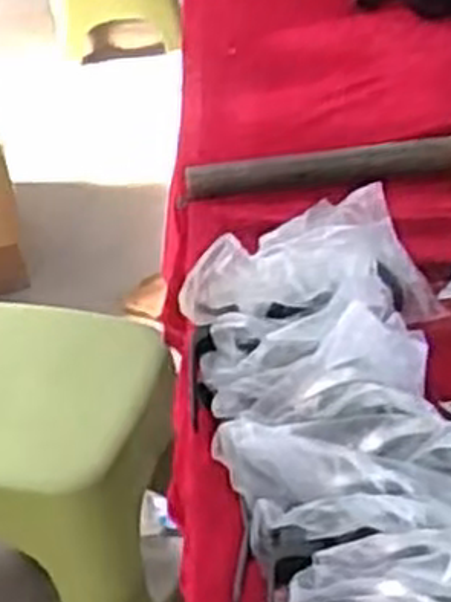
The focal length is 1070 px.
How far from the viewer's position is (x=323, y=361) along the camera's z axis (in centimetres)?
61.5

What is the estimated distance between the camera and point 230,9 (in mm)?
1372

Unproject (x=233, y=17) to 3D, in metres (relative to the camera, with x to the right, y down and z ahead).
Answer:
(0.009, -0.353, 1.352)

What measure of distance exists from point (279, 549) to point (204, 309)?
20.5 cm

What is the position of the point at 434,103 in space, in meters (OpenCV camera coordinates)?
(0.215, -0.203, 1.120)

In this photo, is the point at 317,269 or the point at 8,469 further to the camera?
the point at 8,469

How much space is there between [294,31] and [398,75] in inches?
7.30

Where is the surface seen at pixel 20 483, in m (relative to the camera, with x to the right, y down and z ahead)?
(-0.214, 0.191, 1.095)

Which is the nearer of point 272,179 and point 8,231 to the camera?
point 272,179

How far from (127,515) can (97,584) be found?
0.390ft

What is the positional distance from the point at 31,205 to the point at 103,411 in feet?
3.835

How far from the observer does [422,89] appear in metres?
1.132

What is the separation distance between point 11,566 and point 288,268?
1.011m

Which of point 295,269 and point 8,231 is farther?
point 8,231

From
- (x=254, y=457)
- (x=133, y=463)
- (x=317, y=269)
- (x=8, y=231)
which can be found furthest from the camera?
(x=8, y=231)

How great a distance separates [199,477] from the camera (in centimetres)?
69.3

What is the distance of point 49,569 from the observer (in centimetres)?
119.4

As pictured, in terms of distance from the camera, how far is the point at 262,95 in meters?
1.155

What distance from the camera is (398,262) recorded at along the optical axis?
75.2cm

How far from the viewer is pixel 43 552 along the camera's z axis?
3.862 ft

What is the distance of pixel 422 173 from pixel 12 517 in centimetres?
56.0

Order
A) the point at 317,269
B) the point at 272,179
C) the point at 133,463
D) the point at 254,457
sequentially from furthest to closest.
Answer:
the point at 133,463 > the point at 272,179 > the point at 317,269 > the point at 254,457

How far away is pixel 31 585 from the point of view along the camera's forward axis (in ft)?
5.026
